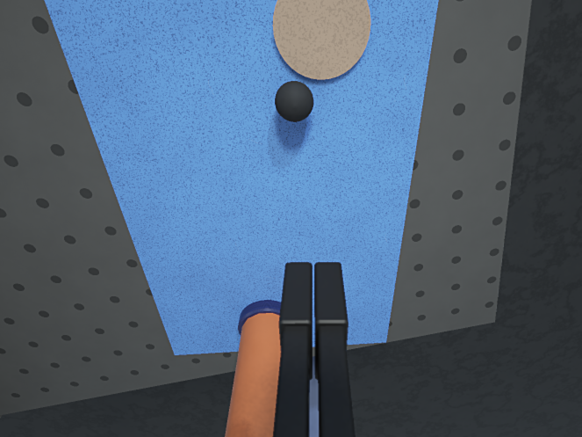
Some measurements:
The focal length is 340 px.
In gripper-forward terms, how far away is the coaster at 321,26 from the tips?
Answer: ~290 mm
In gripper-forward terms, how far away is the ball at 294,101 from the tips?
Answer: ~256 mm
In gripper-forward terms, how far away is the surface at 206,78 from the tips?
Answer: ~290 mm
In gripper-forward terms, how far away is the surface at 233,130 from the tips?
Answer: ~293 mm
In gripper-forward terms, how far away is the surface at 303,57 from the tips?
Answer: ~290 mm
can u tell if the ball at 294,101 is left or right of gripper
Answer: Left
